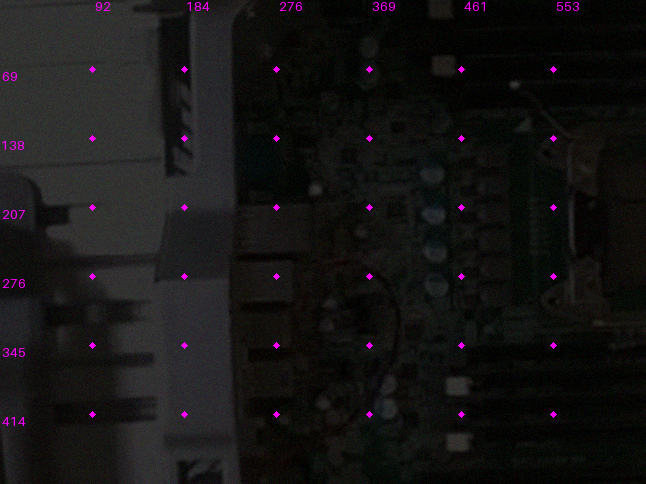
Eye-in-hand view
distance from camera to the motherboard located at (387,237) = 35.9 cm
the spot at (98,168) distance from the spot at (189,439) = 20.4 cm
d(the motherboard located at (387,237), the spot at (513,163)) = 5.5 cm
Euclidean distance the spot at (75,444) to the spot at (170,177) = 19.5 cm
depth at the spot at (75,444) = 38.2 cm
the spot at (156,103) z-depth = 22.9 cm
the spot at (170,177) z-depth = 22.7 cm
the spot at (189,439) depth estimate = 20.7 cm
